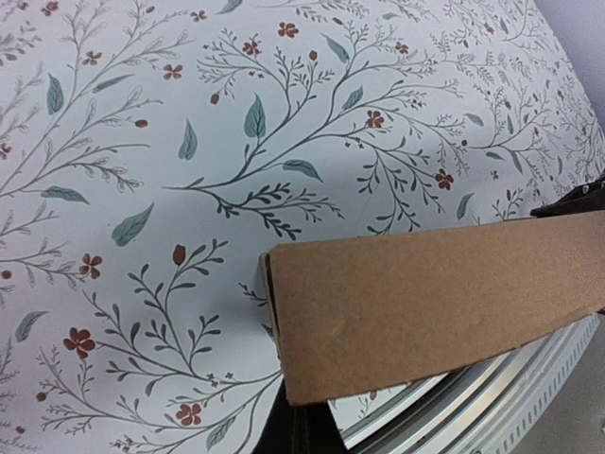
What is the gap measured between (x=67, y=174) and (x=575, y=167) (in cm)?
54.1

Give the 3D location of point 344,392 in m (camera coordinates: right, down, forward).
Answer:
(0.010, 0.039, 0.066)

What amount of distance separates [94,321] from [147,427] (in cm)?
7.1

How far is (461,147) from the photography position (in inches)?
9.82

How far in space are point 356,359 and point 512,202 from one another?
27.3 centimetres

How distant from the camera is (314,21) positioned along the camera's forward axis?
0.225 metres

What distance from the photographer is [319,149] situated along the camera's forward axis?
0.209 meters

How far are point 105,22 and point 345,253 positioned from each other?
0.769 feet

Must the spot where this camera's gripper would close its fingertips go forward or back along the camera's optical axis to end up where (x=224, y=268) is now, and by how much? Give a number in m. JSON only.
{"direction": "forward", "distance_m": 0.088}

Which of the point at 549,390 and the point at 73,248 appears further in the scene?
the point at 549,390

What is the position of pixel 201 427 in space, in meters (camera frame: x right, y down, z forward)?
(-0.059, 0.123, 0.161)

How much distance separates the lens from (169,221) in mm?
175

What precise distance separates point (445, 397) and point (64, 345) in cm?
27.6

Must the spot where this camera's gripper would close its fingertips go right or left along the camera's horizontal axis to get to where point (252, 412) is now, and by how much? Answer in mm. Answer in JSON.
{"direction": "left", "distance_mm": 29}

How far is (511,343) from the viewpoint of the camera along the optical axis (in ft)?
0.251

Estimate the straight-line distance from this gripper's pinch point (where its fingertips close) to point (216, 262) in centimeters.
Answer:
10.4

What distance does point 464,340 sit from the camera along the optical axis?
0.254 feet

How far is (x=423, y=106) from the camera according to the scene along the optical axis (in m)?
0.243

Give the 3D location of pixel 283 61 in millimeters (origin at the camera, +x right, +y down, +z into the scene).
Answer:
(-12, -115, 211)

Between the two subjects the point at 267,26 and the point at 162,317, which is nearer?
the point at 162,317

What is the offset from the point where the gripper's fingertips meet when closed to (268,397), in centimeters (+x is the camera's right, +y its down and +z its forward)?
(-1.9, 5.4, 8.3)

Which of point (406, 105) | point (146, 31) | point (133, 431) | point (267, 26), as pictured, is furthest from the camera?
point (406, 105)

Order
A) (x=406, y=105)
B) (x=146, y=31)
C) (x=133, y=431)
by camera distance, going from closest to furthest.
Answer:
(x=133, y=431) → (x=146, y=31) → (x=406, y=105)

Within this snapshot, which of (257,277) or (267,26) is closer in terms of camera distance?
(257,277)

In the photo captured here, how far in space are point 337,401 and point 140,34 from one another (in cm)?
28.5

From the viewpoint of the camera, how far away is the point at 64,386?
0.140 m

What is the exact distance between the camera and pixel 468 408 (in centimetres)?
21.8
